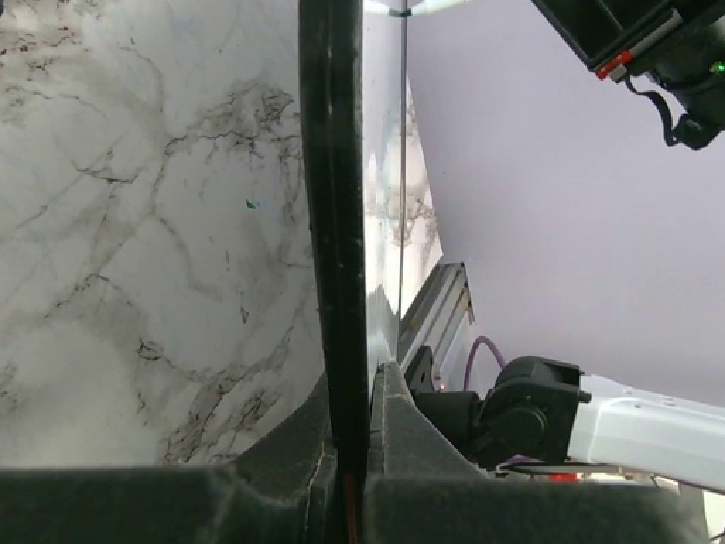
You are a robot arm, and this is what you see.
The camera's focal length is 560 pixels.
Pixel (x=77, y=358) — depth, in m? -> ~0.195 m
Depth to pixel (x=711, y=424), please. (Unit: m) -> ~0.381 m
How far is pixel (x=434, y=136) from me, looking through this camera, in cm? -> ~69.6 cm
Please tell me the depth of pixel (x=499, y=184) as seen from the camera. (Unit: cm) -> ~69.2 cm
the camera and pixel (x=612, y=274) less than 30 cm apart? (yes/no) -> No
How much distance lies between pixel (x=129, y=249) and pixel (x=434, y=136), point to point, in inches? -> ~20.9 in
